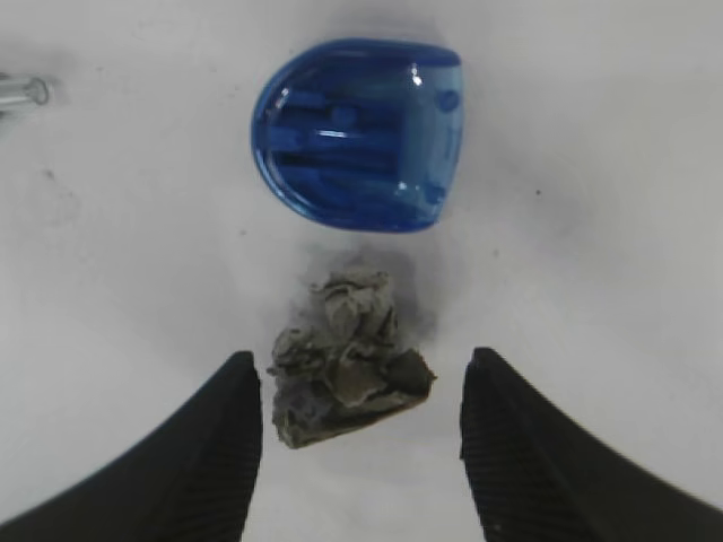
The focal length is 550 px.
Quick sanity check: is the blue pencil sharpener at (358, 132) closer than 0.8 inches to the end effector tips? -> no
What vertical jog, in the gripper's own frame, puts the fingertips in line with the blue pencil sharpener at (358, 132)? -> 2.0 inches up
